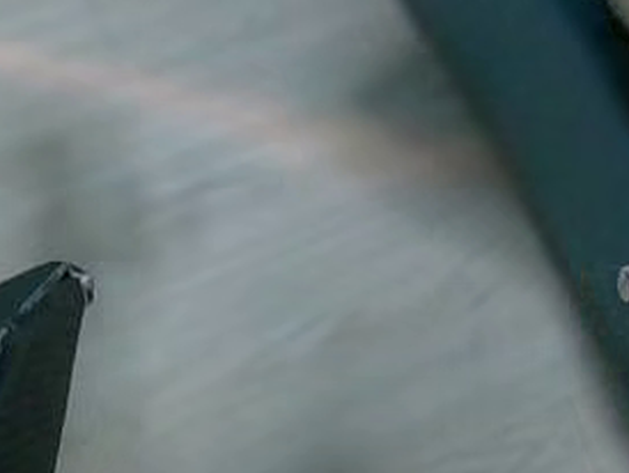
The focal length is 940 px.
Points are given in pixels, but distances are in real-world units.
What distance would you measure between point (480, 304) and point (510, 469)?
13.4 cm

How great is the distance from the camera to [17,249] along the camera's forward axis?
30.90 inches

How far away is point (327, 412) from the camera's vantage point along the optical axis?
769 millimetres

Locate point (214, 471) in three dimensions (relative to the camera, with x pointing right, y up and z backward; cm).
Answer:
(-7.8, -18.0, -74.2)

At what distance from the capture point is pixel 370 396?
0.777m

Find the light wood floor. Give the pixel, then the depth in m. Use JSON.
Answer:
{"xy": [242, 361], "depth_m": 0.774}

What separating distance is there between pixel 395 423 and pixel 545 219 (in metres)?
0.205

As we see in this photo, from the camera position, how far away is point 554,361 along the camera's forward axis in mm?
801

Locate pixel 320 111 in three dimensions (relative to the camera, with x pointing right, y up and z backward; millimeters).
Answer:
(5, 113, -837)

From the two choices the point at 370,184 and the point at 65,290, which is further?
the point at 370,184

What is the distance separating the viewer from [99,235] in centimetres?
79.2

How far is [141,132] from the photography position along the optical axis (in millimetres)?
819

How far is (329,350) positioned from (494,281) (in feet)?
0.509

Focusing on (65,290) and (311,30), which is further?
(311,30)

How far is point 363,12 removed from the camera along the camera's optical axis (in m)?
0.869

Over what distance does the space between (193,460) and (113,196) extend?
0.229 meters

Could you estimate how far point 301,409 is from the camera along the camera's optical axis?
2.518 feet
